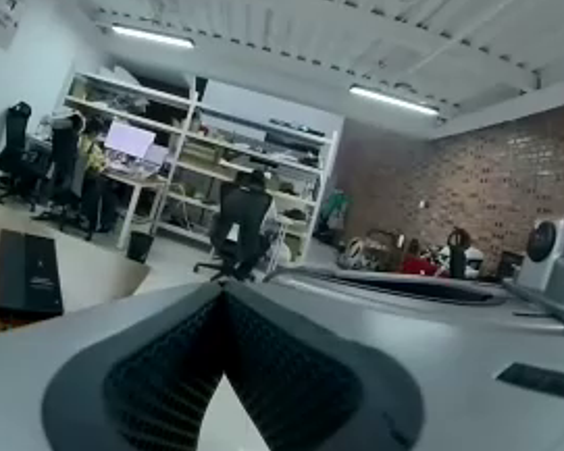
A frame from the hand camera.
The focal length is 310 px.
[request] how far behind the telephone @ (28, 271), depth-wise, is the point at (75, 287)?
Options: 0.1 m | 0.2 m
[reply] 0.2 m
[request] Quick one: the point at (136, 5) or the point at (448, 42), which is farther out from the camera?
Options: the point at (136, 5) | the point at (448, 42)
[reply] the point at (136, 5)
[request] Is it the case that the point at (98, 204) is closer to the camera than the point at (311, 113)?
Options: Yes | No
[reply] Yes
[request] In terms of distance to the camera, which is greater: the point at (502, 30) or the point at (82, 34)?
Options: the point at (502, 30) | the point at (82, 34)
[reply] the point at (82, 34)
